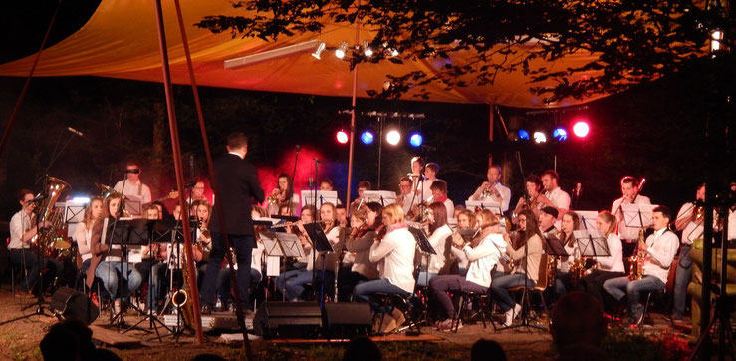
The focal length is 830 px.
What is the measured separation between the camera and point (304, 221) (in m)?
13.8

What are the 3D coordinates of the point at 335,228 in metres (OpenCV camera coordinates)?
(-0.53, 0.78, 13.38)

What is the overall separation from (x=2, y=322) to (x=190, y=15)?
5.21m

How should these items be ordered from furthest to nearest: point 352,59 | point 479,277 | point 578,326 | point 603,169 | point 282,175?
1. point 603,169
2. point 282,175
3. point 479,277
4. point 352,59
5. point 578,326

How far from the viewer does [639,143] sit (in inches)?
233

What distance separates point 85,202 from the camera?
45.6 ft

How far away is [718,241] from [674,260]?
5037 millimetres

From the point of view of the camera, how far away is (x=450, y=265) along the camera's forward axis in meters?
13.0

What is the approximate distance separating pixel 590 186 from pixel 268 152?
945 centimetres

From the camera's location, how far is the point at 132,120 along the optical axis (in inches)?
966

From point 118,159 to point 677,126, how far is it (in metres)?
20.6

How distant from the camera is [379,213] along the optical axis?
1268cm

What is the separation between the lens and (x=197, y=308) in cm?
574

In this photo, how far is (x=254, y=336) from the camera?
1025cm

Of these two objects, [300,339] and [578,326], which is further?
[300,339]

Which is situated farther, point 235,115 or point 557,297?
point 235,115

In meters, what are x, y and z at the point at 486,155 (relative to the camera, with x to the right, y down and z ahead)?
(3.36, -0.72, 23.58)

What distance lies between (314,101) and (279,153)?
2.01 meters

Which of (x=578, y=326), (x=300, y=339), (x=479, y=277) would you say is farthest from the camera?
(x=479, y=277)

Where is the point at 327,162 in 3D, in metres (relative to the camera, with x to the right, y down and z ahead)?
(-1.15, -0.52, 23.44)

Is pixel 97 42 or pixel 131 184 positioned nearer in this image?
pixel 97 42

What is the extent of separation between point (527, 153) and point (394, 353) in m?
12.4

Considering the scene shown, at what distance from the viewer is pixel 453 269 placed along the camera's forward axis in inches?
518
